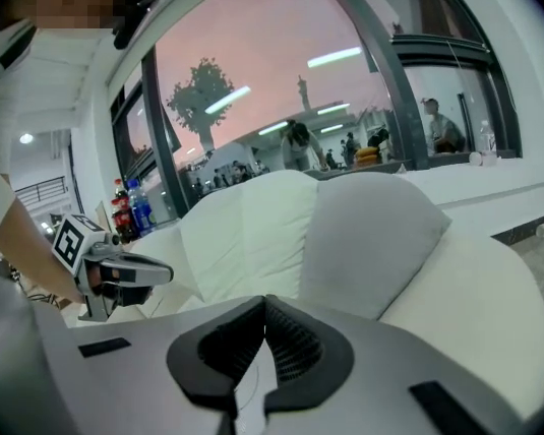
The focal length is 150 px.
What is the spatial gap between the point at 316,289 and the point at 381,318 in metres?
0.121

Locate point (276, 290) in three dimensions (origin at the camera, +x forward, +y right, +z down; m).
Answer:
(0.327, 0.010, 0.164)

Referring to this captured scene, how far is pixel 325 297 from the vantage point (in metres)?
0.231

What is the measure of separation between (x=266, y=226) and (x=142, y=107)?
1978mm

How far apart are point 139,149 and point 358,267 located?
6.835ft

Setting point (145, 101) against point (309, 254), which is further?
point (145, 101)

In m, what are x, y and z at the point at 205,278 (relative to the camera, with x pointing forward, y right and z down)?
(0.388, -0.183, 0.171)

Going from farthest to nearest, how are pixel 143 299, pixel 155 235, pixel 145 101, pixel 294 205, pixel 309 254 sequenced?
pixel 145 101, pixel 155 235, pixel 294 205, pixel 309 254, pixel 143 299

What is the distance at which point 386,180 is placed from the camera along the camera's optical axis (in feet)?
0.748

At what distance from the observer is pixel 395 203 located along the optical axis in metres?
0.193

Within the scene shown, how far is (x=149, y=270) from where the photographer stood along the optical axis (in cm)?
17.8

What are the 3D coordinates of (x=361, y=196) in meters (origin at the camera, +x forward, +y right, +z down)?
(0.244, 0.154, -0.036)

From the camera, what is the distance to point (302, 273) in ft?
1.006

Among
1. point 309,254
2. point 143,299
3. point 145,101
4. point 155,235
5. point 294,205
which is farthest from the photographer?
point 145,101

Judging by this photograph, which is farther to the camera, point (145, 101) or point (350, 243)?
point (145, 101)

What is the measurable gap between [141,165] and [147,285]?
1.758 m

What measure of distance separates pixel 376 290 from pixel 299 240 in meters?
0.181

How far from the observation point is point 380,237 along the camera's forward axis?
0.186m

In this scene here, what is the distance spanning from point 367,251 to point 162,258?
1.665 ft

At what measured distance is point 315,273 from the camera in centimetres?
26.8

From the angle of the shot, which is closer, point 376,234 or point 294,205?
point 376,234

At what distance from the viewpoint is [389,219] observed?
0.614ft

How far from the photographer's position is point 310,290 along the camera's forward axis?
0.888 feet
